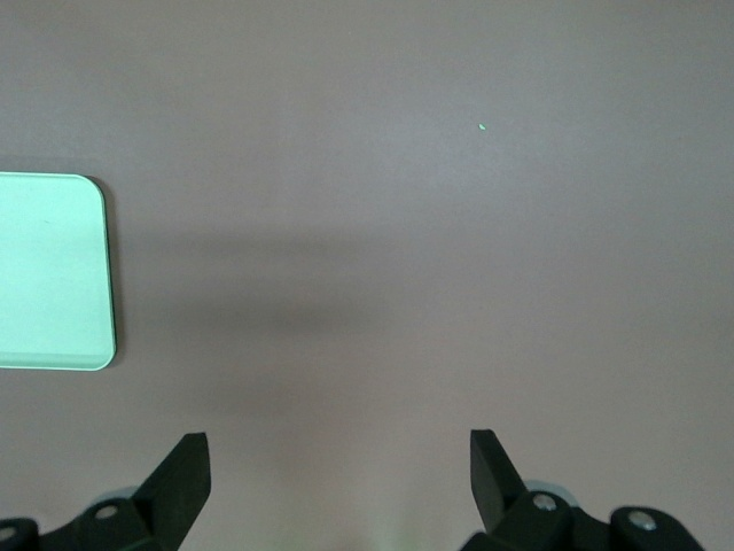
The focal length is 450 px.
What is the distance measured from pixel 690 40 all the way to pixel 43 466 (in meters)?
1.04

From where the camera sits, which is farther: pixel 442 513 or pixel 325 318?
pixel 442 513

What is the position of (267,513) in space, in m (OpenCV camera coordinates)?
(-0.154, 0.357, 0.666)

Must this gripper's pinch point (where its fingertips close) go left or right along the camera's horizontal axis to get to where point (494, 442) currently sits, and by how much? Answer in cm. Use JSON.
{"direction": "right", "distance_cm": 4.9}

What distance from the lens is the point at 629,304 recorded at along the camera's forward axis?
0.59 metres

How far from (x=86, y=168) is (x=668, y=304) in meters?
0.78

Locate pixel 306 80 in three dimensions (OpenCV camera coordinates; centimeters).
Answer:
(-7.7, -23.9, 53.8)

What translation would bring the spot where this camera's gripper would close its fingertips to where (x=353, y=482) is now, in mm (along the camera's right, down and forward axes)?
(-13, 243, 489)

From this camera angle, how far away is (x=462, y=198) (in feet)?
1.85

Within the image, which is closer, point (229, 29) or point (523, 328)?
point (229, 29)

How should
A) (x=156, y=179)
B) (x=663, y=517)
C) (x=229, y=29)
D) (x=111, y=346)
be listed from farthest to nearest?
1. (x=111, y=346)
2. (x=156, y=179)
3. (x=229, y=29)
4. (x=663, y=517)

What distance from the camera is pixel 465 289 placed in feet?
1.93

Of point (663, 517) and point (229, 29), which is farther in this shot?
point (229, 29)

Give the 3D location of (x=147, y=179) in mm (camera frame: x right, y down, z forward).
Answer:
(-285, -125, 565)

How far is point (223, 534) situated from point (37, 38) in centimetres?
72.0

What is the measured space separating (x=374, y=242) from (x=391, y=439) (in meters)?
0.28

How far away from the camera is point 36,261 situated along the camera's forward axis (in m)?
0.59

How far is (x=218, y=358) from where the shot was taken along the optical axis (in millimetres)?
615

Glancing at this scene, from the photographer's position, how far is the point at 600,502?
0.65 meters

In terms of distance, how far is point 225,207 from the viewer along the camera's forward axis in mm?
571

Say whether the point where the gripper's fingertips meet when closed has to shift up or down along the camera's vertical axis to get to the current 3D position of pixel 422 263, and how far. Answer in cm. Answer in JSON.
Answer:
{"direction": "up", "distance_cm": 7.8}

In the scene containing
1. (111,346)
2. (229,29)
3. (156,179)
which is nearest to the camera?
(229,29)

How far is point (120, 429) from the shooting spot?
64.0 cm

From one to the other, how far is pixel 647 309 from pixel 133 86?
28.38 inches

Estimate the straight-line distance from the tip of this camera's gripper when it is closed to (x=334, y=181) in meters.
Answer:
0.44

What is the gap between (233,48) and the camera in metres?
0.53

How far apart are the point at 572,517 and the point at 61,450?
77.1 cm
